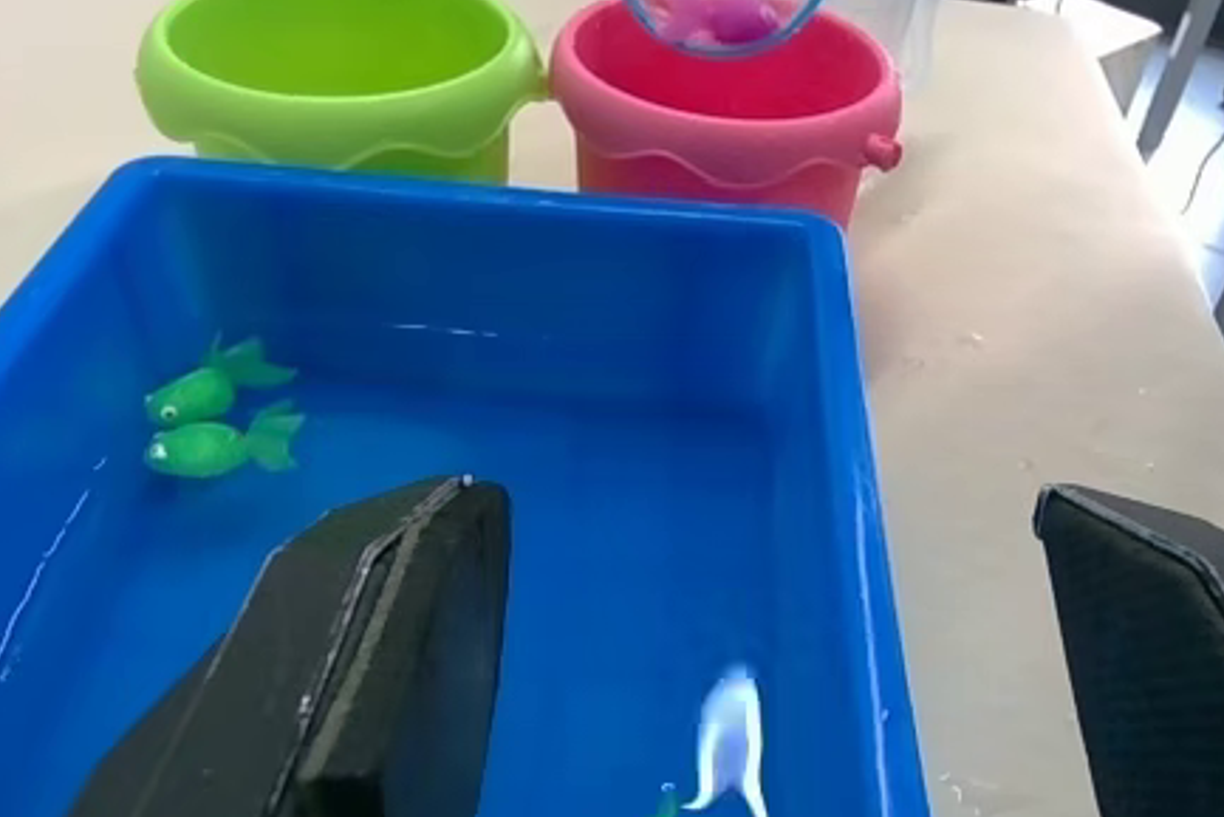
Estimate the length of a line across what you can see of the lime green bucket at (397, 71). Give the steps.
Actual size ≈ 12.2 cm
Edge pixels: (142, 48), (544, 85)
Size in pixels = √((544 - 142)² + (85 - 48)²) = 404 px
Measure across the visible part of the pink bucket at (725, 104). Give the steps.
Actual size ≈ 11.5 cm
Edge pixels: (551, 80), (895, 129)
Size in pixels = √((895 - 551)² + (129 - 80)²) = 347 px
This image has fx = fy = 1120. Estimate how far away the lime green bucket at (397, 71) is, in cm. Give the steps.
Distance = focal length × actual size / size in pixels = 1120 × 12.2 / 404 = 33.8 cm
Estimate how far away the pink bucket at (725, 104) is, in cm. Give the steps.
Distance = focal length × actual size / size in pixels = 1120 × 11.5 / 347 = 37.1 cm
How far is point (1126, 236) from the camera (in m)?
0.495
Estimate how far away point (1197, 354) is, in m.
0.426
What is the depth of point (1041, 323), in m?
0.432
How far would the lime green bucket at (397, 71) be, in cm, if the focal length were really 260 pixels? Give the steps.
Distance = focal length × actual size / size in pixels = 260 × 12.2 / 404 = 7.9 cm
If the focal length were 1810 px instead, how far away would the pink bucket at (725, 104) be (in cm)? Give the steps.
Distance = focal length × actual size / size in pixels = 1810 × 11.5 / 347 = 60.0 cm
